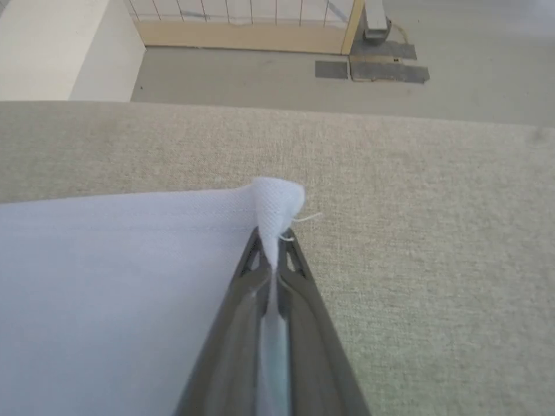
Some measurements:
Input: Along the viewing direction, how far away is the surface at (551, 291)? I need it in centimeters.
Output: Its depth is about 15 centimeters.
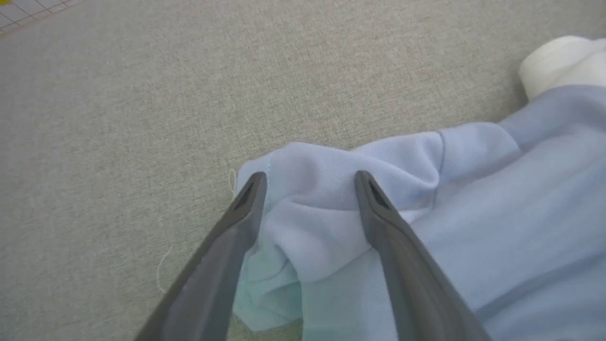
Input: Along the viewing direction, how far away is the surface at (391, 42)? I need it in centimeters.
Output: Its depth is about 16 centimeters.
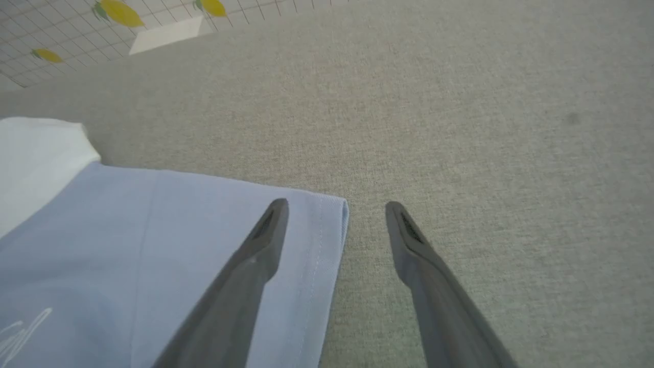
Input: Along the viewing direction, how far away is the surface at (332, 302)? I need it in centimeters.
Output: Its depth is about 13 centimeters.
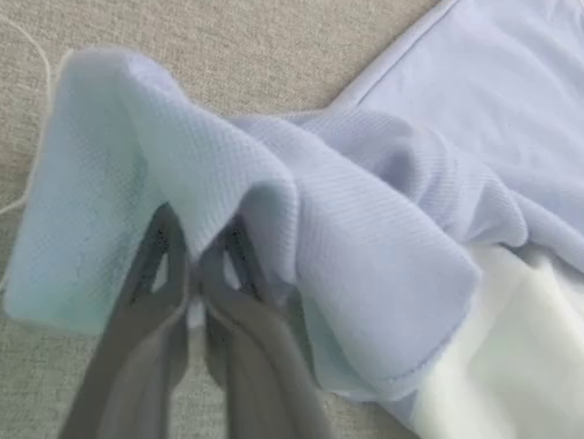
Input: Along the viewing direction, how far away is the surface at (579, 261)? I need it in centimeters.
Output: Its depth is about 24 centimeters.
